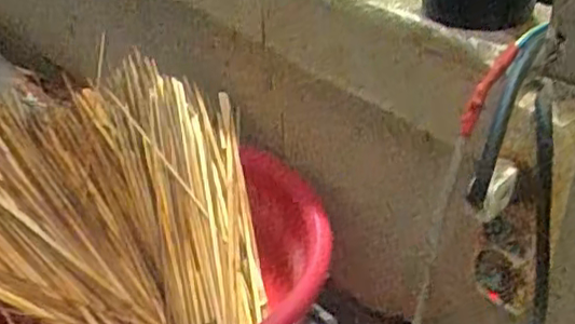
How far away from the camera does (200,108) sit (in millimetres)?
783

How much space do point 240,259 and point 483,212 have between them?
1.018ft

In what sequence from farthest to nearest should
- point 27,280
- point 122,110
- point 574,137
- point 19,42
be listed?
1. point 19,42
2. point 122,110
3. point 27,280
4. point 574,137

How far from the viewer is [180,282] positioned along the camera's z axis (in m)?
0.70

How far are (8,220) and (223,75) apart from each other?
29.7 cm

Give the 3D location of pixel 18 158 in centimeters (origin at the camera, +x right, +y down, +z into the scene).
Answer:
(-29.0, -0.4, 76.3)

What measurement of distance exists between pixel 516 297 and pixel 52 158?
1.673ft

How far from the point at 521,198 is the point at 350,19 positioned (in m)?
0.22

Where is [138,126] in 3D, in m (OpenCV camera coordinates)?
(-0.159, -0.038, 0.754)

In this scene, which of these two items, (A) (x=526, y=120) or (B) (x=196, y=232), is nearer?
(A) (x=526, y=120)

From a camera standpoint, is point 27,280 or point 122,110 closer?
point 27,280

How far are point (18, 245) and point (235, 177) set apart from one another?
230mm

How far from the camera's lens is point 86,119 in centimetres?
79.6

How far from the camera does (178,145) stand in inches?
30.33

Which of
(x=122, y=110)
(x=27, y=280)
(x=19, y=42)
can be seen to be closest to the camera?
(x=27, y=280)

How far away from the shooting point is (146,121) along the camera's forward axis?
2.457 feet

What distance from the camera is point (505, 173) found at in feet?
1.55

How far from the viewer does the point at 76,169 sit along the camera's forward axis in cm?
77.1

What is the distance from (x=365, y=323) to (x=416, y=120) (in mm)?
256

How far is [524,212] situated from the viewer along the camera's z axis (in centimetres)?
49.9

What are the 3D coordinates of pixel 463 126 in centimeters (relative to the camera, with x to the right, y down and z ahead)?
(12.8, -2.6, 50.8)

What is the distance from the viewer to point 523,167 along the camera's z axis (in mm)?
477
